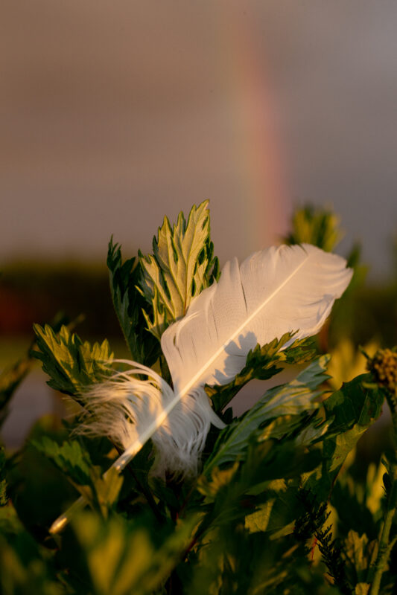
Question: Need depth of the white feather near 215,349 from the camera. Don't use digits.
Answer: Twenty-nine centimetres

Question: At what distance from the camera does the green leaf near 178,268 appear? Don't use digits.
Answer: Twenty-eight centimetres

